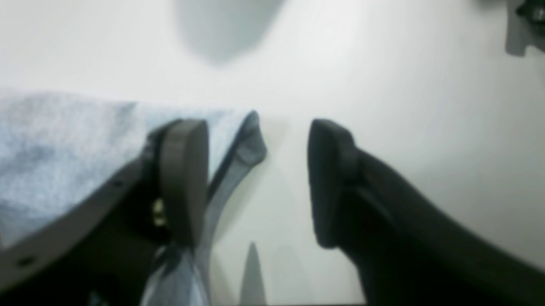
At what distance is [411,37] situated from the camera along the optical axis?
0.215 metres

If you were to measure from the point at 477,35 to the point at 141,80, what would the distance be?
23.3 centimetres

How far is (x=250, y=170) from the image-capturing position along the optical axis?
0.672ft

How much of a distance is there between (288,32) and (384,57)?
68 millimetres

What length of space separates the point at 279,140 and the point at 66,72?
157mm

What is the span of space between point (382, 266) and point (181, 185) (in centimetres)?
5.5

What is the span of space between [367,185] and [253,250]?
14.0 cm

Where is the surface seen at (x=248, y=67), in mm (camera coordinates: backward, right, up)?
(-210, -17, 59)

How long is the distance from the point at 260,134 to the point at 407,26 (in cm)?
12.7

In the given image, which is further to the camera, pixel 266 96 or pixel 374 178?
pixel 266 96

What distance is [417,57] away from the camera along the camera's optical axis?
214 mm

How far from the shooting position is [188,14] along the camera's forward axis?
0.211 meters

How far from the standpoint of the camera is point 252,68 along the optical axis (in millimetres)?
210

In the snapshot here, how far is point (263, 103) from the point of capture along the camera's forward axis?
0.209 m

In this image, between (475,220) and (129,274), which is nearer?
(129,274)

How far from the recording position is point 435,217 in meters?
0.068

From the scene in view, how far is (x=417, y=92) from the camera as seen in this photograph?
0.698 ft

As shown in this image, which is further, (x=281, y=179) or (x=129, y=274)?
(x=281, y=179)

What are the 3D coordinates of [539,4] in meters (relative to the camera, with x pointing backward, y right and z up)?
(-0.200, 0.168, 0.094)

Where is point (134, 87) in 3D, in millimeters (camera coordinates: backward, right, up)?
(-206, -96, 46)

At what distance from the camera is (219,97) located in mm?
208
